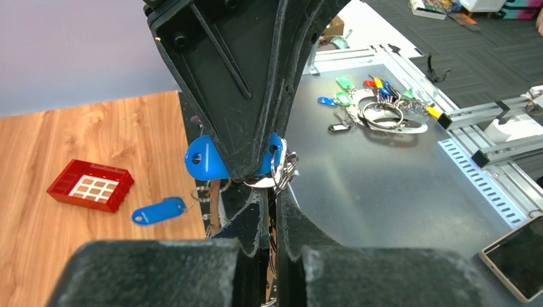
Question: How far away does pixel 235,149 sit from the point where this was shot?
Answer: 119 mm

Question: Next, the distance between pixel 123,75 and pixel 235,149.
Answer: 609 mm

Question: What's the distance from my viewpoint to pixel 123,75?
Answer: 607 mm

